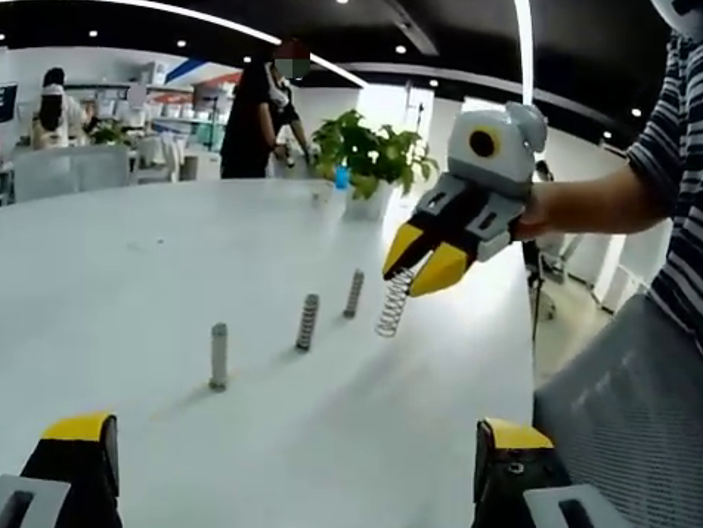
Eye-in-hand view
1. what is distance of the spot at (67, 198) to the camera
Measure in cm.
Approx. 62.1 cm.
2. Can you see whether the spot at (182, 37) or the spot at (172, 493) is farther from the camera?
The spot at (182, 37).
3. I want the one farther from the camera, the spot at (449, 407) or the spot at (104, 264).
The spot at (104, 264).
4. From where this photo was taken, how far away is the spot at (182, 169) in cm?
Approx. 268.1 cm.
